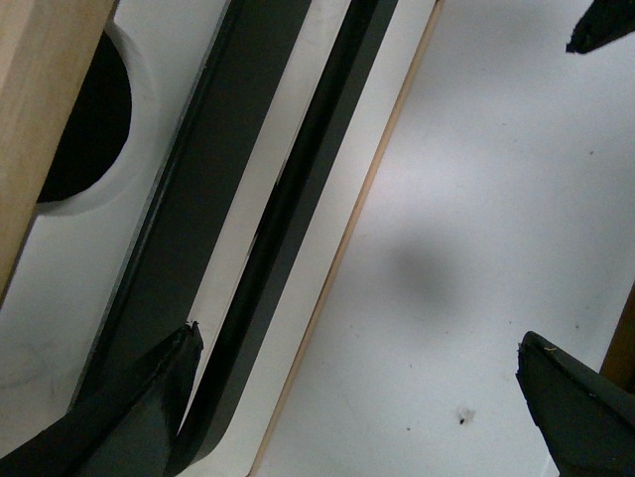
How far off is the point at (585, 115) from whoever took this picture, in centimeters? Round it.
Its depth is about 24cm.
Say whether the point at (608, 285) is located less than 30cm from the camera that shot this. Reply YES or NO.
YES
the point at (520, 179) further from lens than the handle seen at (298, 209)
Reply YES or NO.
YES
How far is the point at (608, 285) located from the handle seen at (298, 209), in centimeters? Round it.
Around 21cm, point to point.
